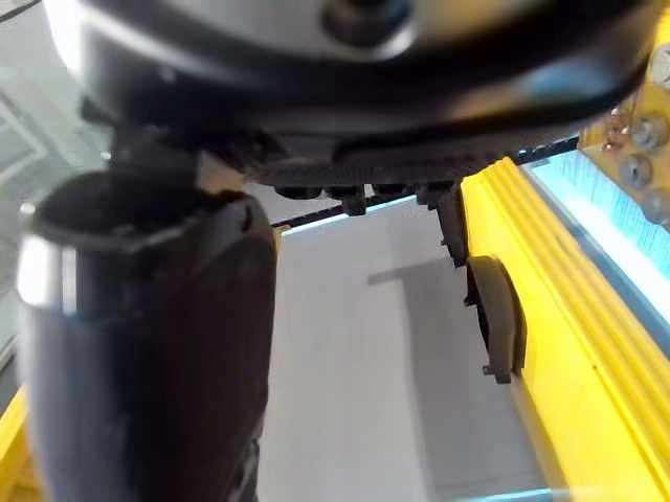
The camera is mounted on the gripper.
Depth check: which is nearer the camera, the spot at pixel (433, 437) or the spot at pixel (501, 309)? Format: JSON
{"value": "spot at pixel (501, 309)"}
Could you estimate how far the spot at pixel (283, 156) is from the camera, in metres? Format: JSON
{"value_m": 0.062}
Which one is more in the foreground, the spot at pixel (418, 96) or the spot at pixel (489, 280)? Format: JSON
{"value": "spot at pixel (418, 96)"}
